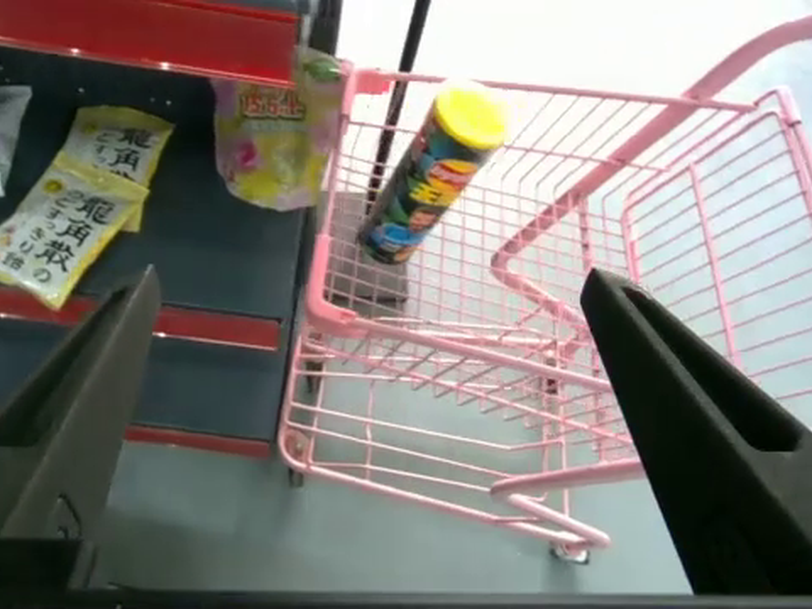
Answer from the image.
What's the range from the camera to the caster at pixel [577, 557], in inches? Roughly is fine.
Roughly 41 in from the viewpoint.
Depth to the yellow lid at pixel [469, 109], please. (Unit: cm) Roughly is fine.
Maybe 45 cm.
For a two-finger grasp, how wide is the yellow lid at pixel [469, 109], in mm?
I'd say 58 mm.
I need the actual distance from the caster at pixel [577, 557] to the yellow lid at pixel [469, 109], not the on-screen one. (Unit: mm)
Close to 931 mm.
